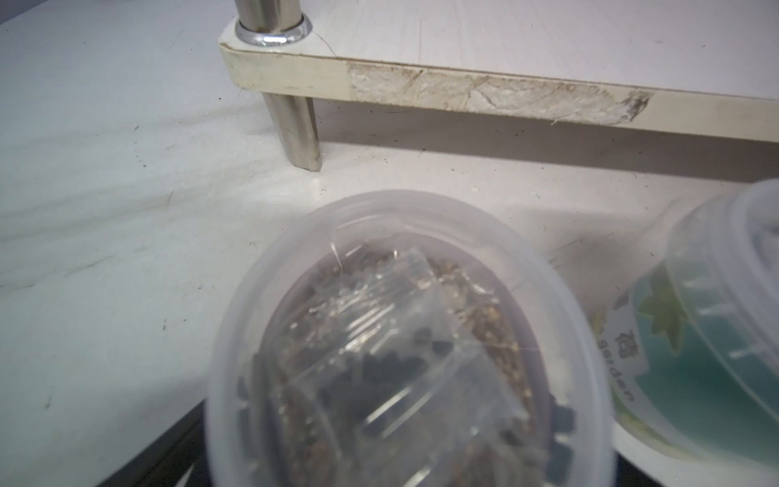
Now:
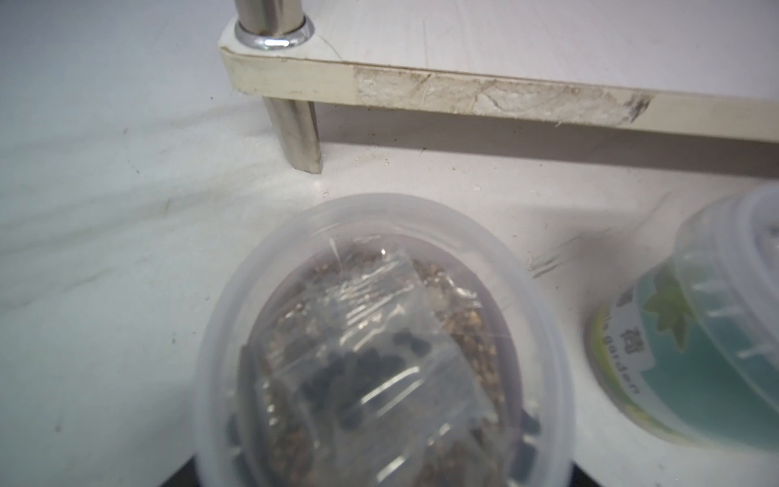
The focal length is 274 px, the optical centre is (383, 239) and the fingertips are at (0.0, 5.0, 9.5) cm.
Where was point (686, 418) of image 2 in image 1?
[683, 428]
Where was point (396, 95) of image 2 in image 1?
[389, 91]
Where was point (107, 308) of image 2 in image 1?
[104, 292]
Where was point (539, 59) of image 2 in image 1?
[535, 57]
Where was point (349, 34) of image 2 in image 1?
[346, 32]
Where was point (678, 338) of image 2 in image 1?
[672, 340]
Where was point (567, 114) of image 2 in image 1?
[563, 112]
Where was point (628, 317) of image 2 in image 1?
[623, 320]
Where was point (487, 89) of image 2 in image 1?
[480, 85]
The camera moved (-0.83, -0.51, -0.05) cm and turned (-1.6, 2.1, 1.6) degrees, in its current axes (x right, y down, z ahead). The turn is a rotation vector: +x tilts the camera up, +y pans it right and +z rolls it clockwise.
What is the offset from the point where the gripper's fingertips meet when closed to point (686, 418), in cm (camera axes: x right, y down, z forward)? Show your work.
In image 1: (683, 428)
Lens distortion: small
Without the rotation = (683, 428) rotated by (1.6, -2.1, -1.6) degrees = (661, 402)
Disparity in x = 661 - 686 = -25 px
Pixels from centre = 661 - 383 = 278 px
Depth = (focal length * move right - pixels from centre * move ahead) / disparity = (274 * (-0.83) - 278 * (-0.05)) / (-25) = (-227.42 - (-13.9)) / (-25) = -213.52 / (-25) = 8.5 cm
Right of the camera: about 9.5 cm
Down from the camera: about 5.2 cm
From the fingertips = (right, down, depth) - fingertips = (9.5, 5.2, 8.5) - (0.0, 5.0, 9.5) = (9.5, 0.2, -1.0) cm
Between the fingers? no
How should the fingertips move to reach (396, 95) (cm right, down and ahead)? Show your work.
In image 1: (389, 91)
Lens distortion: small
Without the rotation = (389, 91) rotated by (1.6, -2.1, -1.6) degrees = (375, 81)
Disparity in x = 375 - 396 = -21 px
Pixels from centre = 375 - 383 = -8 px
Depth = (focal length * move right - pixels from centre * move ahead) / disparity = (274 * (-0.83) - (-8) * (-0.05)) / (-21) = (-227.42 - 0.4) / (-21) = -227.82 / (-21) = 10.8 cm
Right of the camera: about 0.5 cm
Down from the camera: about -5.3 cm
From the fingertips = (right, down, depth) - fingertips = (0.5, -5.3, 10.8) - (0.0, 5.0, 9.5) = (0.5, -10.3, 1.3) cm
Between the fingers? no
